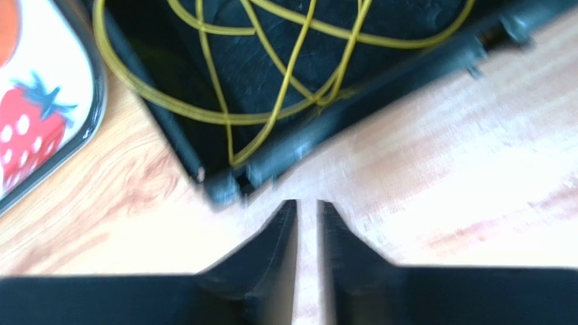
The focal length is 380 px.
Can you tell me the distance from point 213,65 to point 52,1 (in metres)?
0.097

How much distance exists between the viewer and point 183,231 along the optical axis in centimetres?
24.4

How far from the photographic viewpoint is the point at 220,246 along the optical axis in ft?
0.783

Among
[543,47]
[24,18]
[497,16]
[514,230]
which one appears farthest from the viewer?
[24,18]

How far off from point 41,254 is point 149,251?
0.305ft

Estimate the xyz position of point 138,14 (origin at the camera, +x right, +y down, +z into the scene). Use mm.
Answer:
(-70, -70, 181)

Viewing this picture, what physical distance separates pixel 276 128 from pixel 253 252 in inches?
4.56

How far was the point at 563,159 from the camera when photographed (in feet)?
0.570

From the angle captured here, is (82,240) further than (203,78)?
Yes

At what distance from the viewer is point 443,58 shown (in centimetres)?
10.3

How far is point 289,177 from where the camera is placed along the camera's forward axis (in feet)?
0.705

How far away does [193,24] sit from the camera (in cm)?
20.1

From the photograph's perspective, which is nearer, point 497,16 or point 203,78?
point 497,16

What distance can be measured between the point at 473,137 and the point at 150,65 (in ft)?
0.514

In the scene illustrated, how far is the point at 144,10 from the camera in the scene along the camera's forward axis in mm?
186

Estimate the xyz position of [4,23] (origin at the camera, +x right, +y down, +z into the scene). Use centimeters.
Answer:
(-16.4, -8.0, 22.6)

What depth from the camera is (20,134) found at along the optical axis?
25.6cm

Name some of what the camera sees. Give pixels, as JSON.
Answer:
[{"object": "yellow cable", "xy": [290, 54]}]
